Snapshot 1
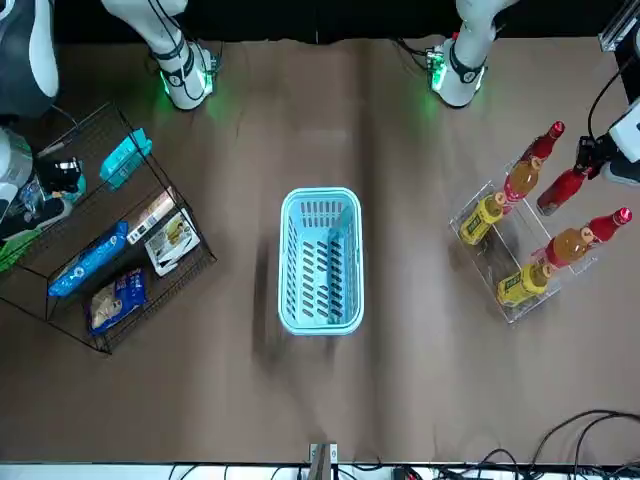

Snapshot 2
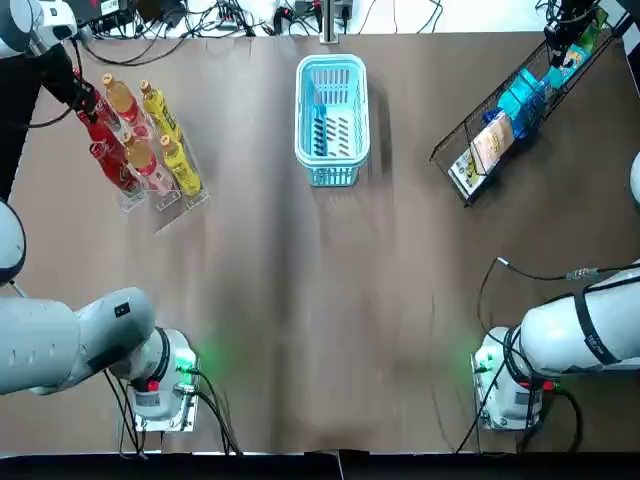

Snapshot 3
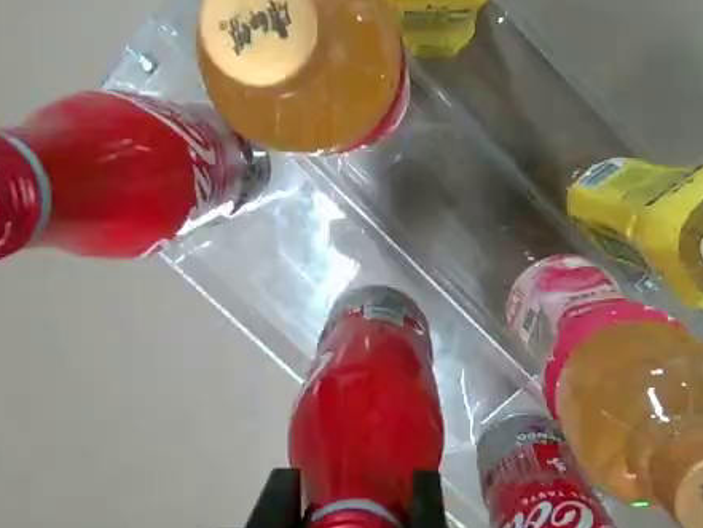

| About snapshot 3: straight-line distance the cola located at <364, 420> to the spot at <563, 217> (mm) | 308 |
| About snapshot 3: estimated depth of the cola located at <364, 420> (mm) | 179 |
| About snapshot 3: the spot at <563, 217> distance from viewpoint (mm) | 437 |
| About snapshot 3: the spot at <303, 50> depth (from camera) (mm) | 150 |
